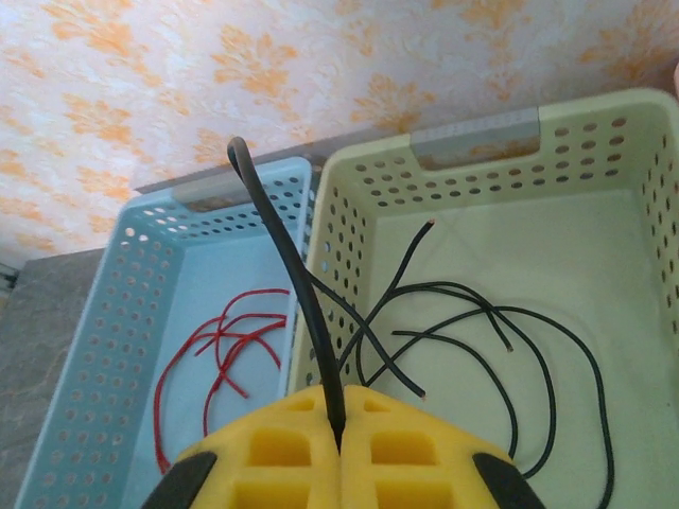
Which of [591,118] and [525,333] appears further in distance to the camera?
[525,333]

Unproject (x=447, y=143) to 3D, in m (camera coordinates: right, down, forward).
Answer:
(0.068, -0.071, 0.273)

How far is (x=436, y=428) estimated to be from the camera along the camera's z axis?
0.07 meters

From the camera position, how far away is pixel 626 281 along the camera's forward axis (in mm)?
260

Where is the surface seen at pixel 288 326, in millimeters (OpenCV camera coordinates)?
(-34, 46, 255)

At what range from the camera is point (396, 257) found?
33.7 centimetres

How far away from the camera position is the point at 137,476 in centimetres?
35.1

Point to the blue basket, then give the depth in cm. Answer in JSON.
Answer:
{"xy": [118, 308], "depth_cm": 37.1}

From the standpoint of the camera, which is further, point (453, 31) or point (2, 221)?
point (2, 221)

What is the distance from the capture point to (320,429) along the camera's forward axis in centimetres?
7.0

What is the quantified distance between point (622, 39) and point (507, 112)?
0.07 meters

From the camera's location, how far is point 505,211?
314 millimetres

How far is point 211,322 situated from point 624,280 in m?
0.33

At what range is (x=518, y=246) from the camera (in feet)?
0.98

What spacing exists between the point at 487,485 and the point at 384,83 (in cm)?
25.0

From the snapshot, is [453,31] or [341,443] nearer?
[341,443]

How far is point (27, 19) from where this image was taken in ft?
0.79

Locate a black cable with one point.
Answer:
(324, 355)

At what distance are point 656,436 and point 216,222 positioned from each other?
0.36 metres
